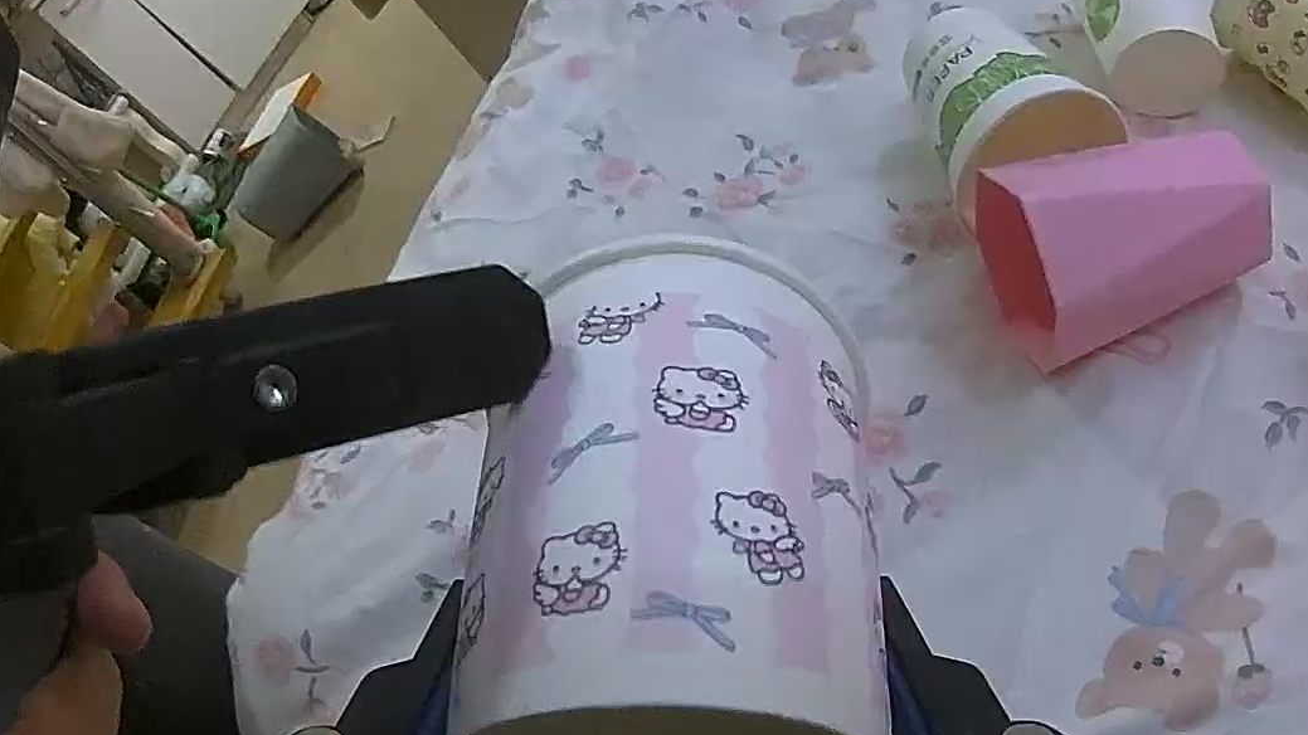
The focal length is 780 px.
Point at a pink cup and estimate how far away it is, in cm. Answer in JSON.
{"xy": [1097, 244], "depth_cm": 20.0}
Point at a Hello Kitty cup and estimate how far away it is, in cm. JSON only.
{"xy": [671, 648], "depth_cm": 7.8}
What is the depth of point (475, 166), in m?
0.403
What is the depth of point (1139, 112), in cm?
26.8
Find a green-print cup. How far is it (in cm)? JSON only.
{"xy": [992, 97], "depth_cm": 22.9}
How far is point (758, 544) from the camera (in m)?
0.087
